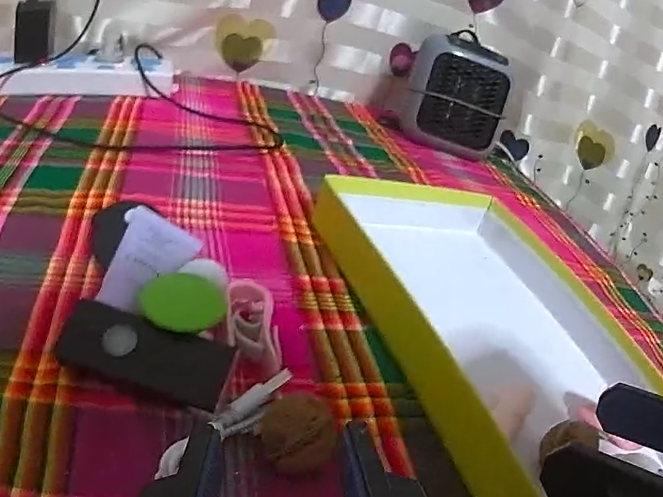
Return the name of the smaller real object: the green disc at column 178, row 301 or the grey heater at column 457, row 92. Answer: The green disc
Is the grey heater at column 457, row 92 found to the left or right of the green disc at column 178, row 301 in this wrist-cam image? Answer: Right
Relative to the grey heater at column 457, row 92, is the green disc at column 178, row 301 closer to or farther from the camera? Answer: Closer
